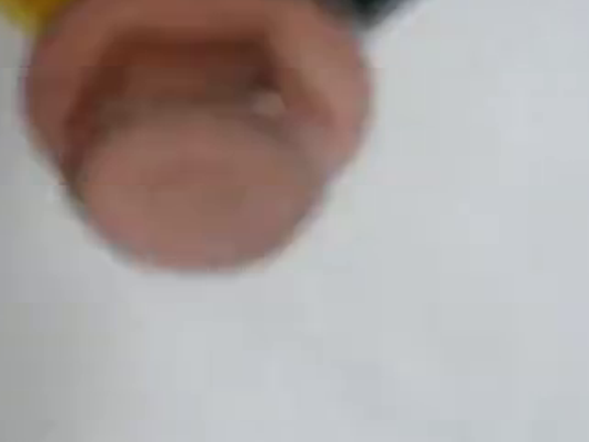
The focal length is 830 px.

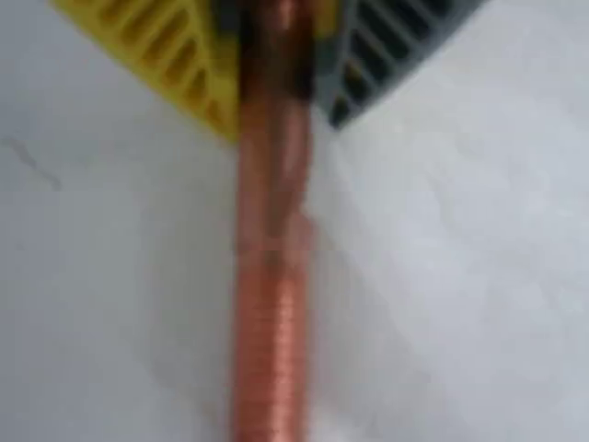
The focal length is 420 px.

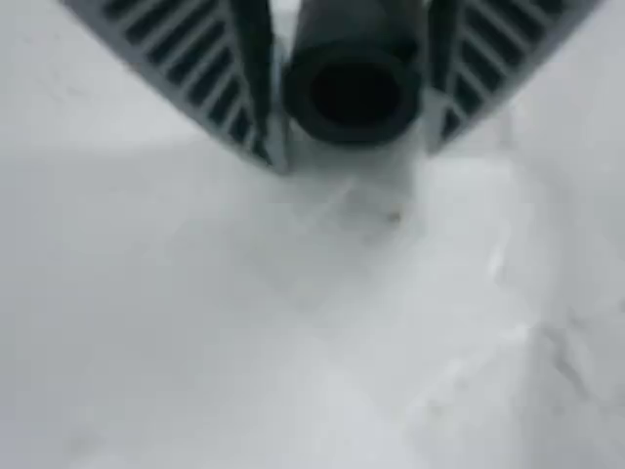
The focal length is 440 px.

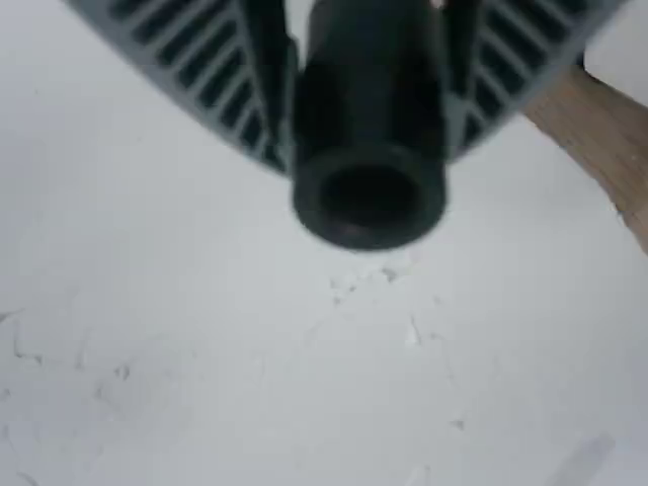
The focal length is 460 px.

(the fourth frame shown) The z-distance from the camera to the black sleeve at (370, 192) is 3.3 inches.
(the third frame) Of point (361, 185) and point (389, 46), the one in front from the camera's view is point (389, 46).
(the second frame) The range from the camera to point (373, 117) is 4.5 inches.
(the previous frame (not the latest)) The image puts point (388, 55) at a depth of 3.2 inches.
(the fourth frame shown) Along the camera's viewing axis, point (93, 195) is 8.6 inches out.
